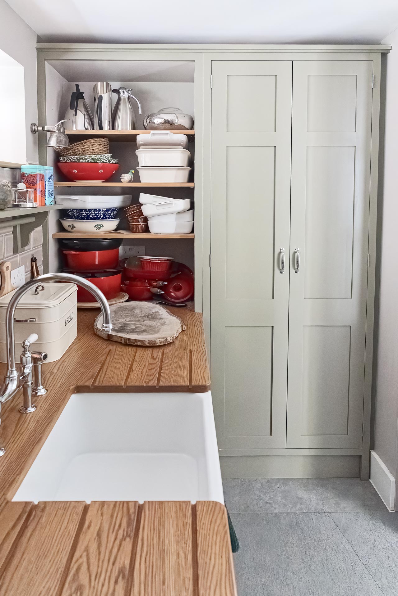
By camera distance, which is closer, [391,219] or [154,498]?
[154,498]

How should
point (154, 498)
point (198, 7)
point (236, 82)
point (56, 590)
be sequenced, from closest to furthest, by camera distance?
1. point (56, 590)
2. point (154, 498)
3. point (198, 7)
4. point (236, 82)

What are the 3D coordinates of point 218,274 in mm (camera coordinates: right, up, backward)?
(101, 121, -2613)

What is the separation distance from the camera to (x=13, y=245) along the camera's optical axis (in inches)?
84.4

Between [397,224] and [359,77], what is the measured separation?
0.77 meters

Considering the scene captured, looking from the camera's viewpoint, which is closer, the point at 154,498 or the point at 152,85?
the point at 154,498

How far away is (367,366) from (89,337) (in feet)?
4.97

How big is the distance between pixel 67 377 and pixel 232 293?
3.93 ft

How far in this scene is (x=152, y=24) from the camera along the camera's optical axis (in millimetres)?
2287

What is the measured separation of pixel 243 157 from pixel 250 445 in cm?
154

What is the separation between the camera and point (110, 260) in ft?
8.71

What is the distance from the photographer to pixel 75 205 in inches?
100

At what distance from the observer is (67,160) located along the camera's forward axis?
2561 millimetres

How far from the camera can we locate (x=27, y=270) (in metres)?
2.32

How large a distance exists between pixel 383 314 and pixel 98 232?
5.09ft

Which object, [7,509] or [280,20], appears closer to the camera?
[7,509]

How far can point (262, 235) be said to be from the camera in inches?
102

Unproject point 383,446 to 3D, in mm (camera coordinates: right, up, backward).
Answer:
(972, -783, -2635)

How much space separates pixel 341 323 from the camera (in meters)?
2.67

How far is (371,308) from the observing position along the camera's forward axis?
266cm

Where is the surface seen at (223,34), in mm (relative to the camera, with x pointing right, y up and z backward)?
(118, 1272, -2412)

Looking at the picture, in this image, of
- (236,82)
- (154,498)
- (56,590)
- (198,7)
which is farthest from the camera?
(236,82)

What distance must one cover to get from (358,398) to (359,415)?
0.10 m
